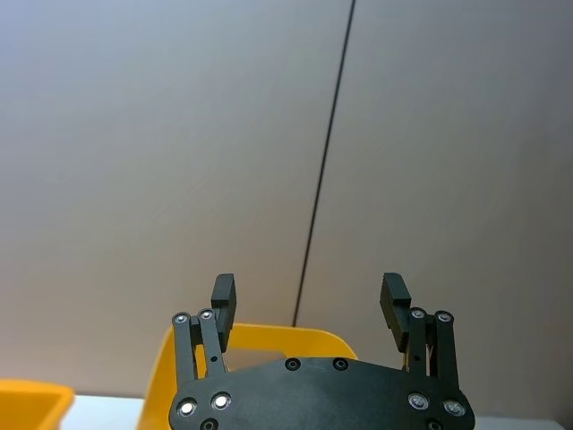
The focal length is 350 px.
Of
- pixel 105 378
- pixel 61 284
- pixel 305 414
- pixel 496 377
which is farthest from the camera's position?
pixel 496 377

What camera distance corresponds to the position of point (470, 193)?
43.0 centimetres

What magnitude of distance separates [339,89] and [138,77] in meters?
0.213

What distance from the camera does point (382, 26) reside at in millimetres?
381

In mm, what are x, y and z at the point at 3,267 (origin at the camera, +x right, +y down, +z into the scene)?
(-309, 57, 378)

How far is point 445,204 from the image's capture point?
1.409ft

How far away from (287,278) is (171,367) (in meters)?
0.158

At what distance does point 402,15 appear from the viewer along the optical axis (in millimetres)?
381

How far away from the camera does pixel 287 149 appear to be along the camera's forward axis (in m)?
0.393

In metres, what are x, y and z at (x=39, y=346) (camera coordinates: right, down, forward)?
(-0.285, 0.151, 0.400)

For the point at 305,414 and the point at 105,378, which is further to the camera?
the point at 105,378

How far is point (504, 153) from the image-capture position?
16.76 inches

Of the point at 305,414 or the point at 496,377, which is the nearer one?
the point at 305,414

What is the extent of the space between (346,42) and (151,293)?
1.169 ft

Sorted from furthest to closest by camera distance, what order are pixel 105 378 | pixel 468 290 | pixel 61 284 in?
pixel 468 290, pixel 105 378, pixel 61 284

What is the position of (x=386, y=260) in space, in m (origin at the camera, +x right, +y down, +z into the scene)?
(0.121, 0.056, 0.434)

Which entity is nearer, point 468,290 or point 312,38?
point 312,38

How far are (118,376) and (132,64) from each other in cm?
35.7

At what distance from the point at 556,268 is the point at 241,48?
1.595 feet

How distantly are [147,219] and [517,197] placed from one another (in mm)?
447

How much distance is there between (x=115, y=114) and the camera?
14.30 inches

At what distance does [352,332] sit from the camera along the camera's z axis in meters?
0.449

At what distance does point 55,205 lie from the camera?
372 mm
